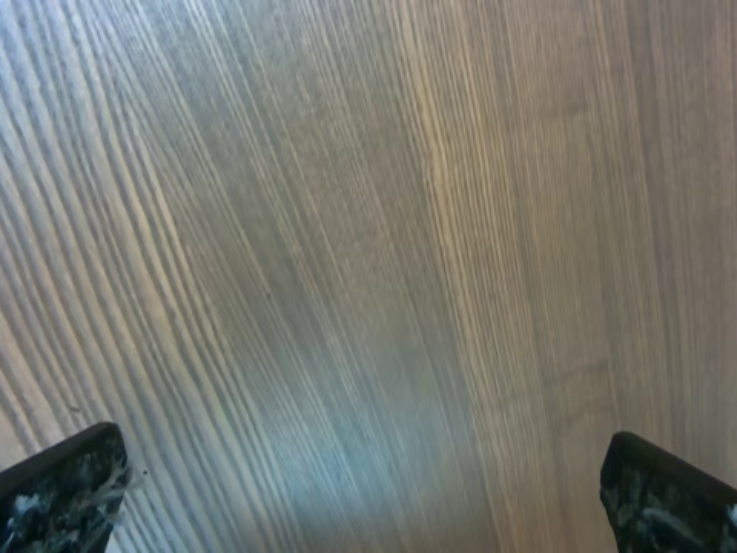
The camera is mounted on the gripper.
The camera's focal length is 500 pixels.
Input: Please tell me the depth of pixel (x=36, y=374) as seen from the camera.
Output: 0.229 m.
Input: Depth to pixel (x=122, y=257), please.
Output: The depth is 0.225 m.
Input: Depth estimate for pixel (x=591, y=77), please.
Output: It's roughly 0.266 m from the lens.
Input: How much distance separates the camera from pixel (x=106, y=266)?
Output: 0.224 m or so.
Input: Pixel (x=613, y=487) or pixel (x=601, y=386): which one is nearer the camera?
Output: Going with pixel (x=613, y=487).
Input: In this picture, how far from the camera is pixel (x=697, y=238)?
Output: Looks like 0.321 m.
